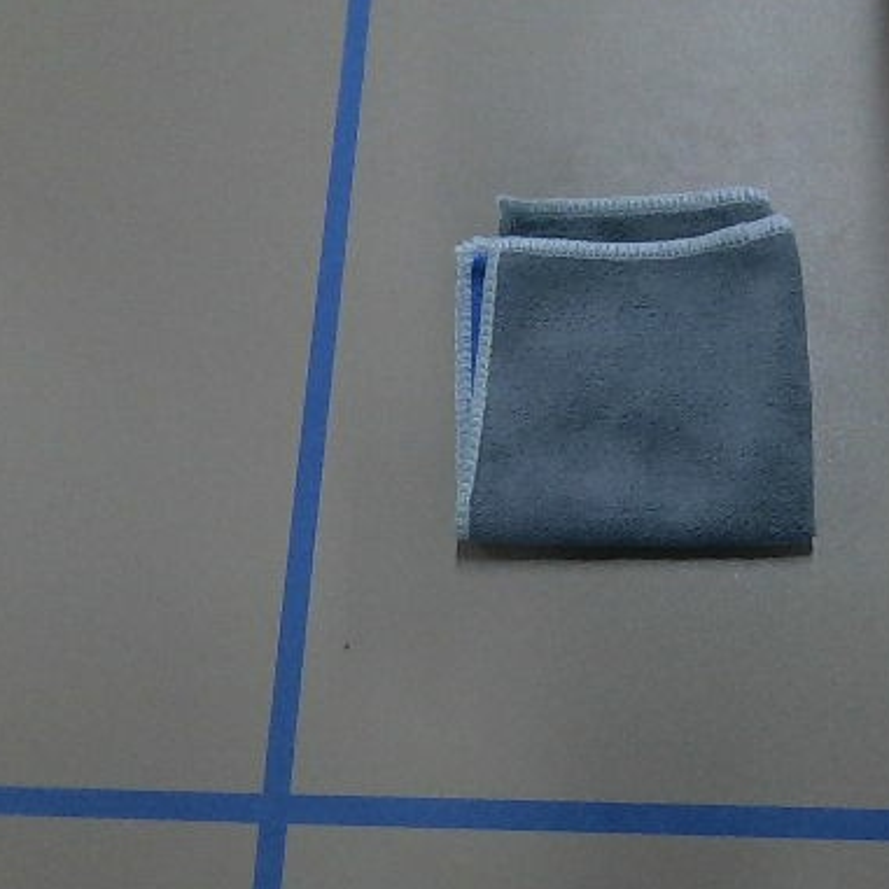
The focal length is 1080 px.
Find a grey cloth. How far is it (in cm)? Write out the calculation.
Location: (640, 374)
Edges: (631, 198), (635, 557)
Size in the image = √((635 - 631)² + (557 - 198)²) = 359 px
True size ≈ 13.8 cm
Depth = focal length · true size / size in the image = 1080 · 13.8 / 359 = 41.5 cm
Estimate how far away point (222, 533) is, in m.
0.403
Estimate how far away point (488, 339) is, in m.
0.395
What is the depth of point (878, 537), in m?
0.372
